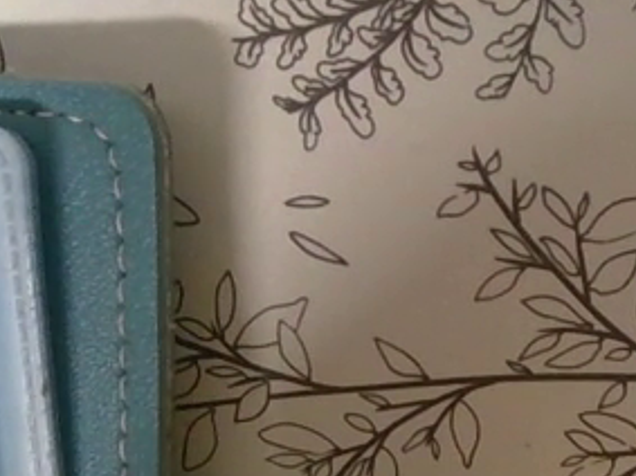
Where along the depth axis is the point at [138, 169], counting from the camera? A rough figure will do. 8 cm
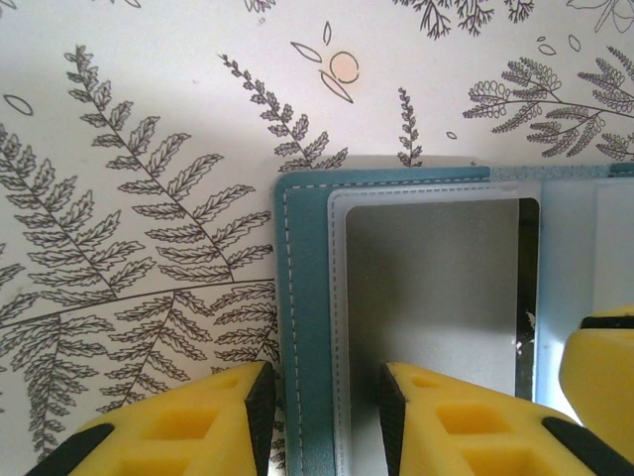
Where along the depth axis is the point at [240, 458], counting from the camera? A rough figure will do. 6 cm
